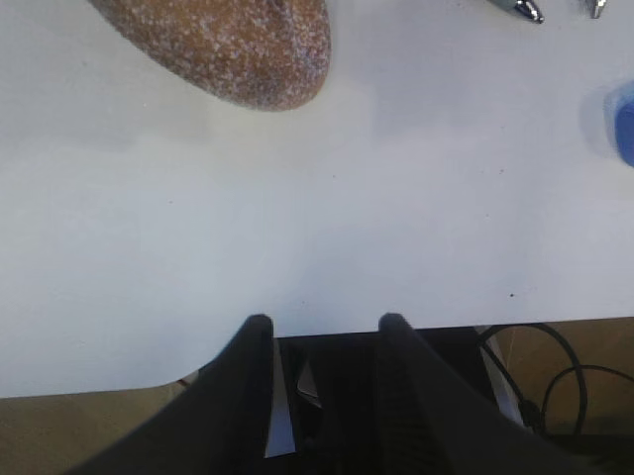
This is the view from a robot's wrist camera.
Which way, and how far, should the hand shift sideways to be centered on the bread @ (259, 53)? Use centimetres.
2.1 to the left
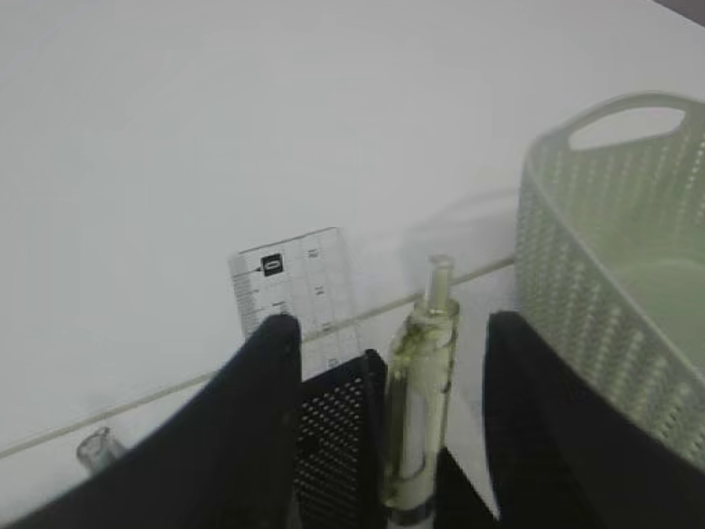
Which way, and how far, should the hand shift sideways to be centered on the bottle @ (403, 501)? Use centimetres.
0.3 to the right
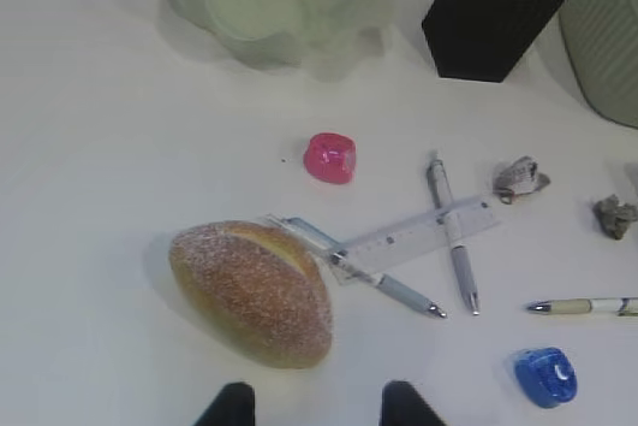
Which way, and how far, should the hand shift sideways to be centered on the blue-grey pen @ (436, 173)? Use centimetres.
10.1 to the right
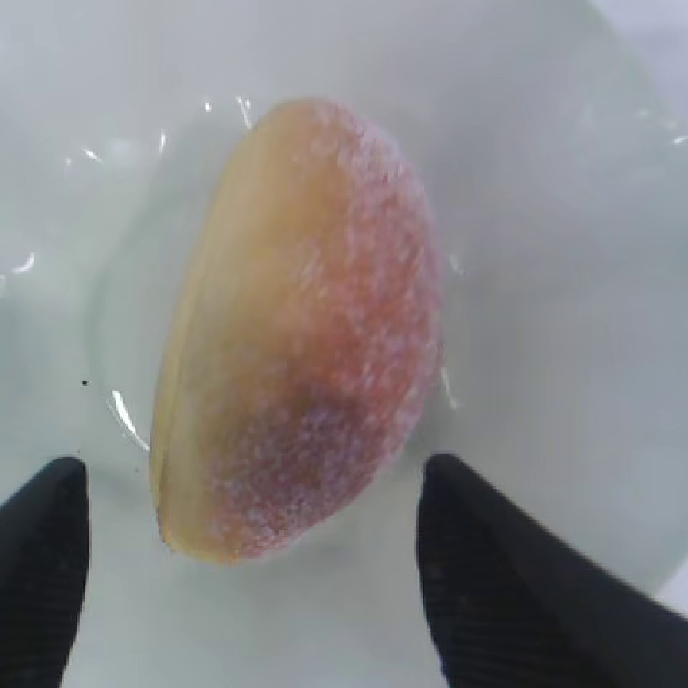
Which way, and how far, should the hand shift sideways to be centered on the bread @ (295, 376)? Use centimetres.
0.7 to the right
